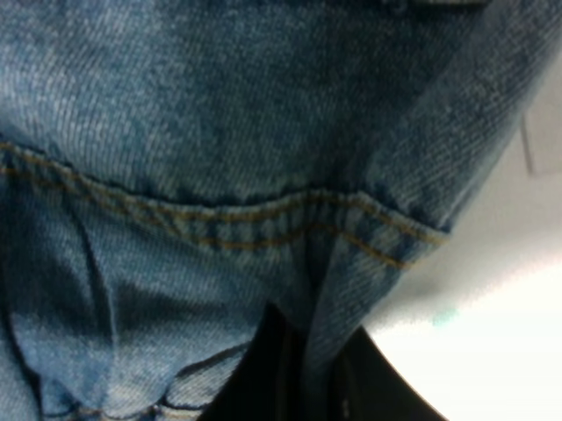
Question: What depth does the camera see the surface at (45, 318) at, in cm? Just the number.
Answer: 10.7

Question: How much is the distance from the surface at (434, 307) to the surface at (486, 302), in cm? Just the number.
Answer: 1.1

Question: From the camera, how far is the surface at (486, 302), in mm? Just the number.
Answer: 116

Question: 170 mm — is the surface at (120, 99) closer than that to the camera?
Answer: yes

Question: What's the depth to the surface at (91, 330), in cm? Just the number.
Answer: 10.8

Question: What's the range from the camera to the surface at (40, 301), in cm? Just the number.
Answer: 10.7

